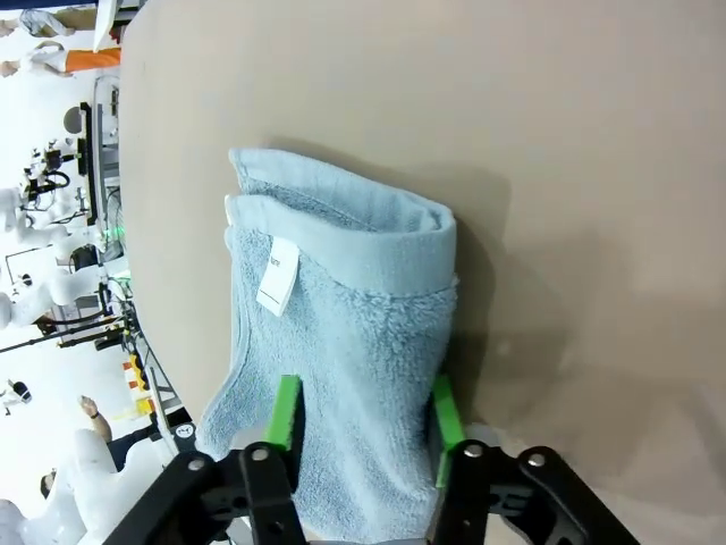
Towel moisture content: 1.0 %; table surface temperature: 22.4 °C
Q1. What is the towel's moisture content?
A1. The towel's moisture content is 1.0 %.

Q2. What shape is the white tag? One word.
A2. Rectangular

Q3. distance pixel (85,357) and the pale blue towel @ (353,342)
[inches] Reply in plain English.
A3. About 164.8 in apart.

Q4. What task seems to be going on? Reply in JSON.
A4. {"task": "handling or folding a towel"}

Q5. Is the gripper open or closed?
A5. The gripper is open.

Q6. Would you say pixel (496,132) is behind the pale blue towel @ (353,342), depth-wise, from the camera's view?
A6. no

